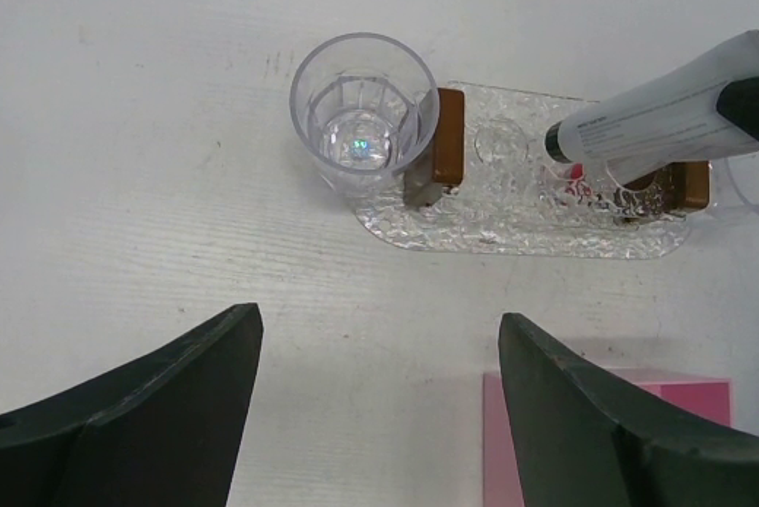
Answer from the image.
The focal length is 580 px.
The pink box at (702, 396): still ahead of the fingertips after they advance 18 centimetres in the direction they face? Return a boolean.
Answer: False
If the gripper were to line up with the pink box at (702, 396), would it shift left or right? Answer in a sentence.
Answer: Measured against the claw, the pink box at (702, 396) lies right.
